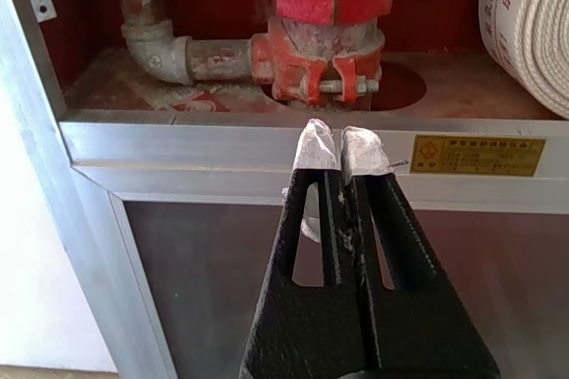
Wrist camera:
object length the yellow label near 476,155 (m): 0.09
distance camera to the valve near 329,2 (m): 0.33
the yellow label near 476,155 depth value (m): 0.35
